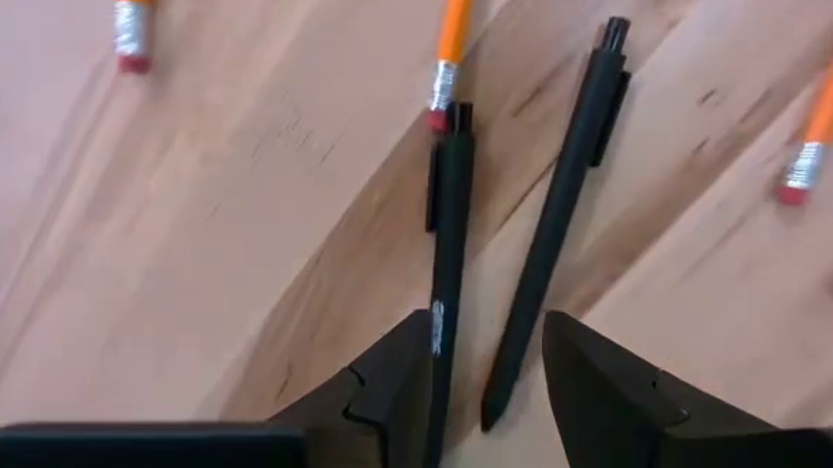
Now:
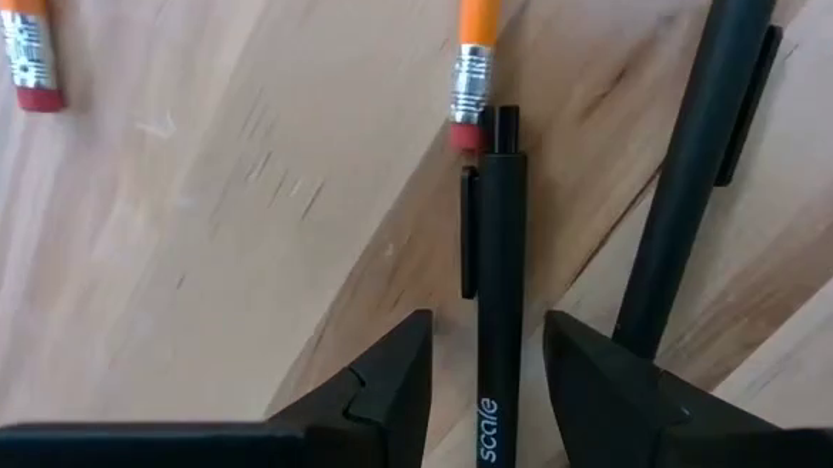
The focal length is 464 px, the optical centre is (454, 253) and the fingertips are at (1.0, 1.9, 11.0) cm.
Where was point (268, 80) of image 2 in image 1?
[305, 67]
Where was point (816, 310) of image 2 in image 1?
[653, 256]
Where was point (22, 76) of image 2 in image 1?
[122, 48]
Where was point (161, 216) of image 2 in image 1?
[208, 159]
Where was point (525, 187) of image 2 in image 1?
[473, 161]
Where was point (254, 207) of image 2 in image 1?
[282, 156]
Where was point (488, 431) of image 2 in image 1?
[438, 329]
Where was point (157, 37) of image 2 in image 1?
[228, 26]
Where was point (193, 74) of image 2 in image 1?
[250, 58]
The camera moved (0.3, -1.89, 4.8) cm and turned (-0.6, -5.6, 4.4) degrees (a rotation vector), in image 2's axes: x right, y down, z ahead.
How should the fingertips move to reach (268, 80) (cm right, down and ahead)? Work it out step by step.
Match in image 1: (305, 67)
Lens distortion: small
Corrected for the turn = (305, 67) rotated by (0.6, 5.6, -4.4) degrees = (340, 77)
Parallax in x = 340 - 268 = 72 px
Pixels from centre = 340 - 454 = -114 px
Depth = (focal length * move right - pixels from centre * move ahead) / parallax = (464 * 0.3 - (-114) * 4.8) / 72 = (139.2 - (-547.2)) / 72 = 686.4 / 72 = 9.5 cm
Right of the camera = (x - centre x) * depth / focal length = (268 - 454) * 9.5 / 464 = -3.8 cm
Down from the camera = (y - centre y) * depth / focal length = (80 - 253) * 9.5 / 464 = -3.5 cm
From the fingertips = (right, down, depth) - fingertips = (-3.8, -3.5, 9.5) - (1.0, 1.9, 11.0) = (-4.8, -5.4, -1.5) cm
Would the fingertips close on that exact spot? no
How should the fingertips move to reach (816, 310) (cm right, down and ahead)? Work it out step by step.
Match in image 1: (653, 256)
Lens distortion: small
Corrected for the turn = (653, 256) rotated by (0.6, 5.6, -4.4) degrees = (709, 233)
Parallax in x = 709 - 816 = -107 px
Pixels from centre = 709 - 454 = 255 px
Depth = (focal length * move right - pixels from centre * move ahead) / parallax = (464 * 0.3 - 255 * 4.8) / (-107) = (139.2 - 1224) / (-107) = -1084.8 / (-107) = 10.1 cm
Right of the camera = (x - centre x) * depth / focal length = (816 - 454) * 10.1 / 464 = 7.9 cm
Down from the camera = (y - centre y) * depth / focal length = (310 - 253) * 10.1 / 464 = 1.2 cm
From the fingertips = (right, down, depth) - fingertips = (7.9, 1.2, 10.1) - (1.0, 1.9, 11.0) = (6.9, -0.7, -0.9) cm
Would the fingertips close on that exact spot? no
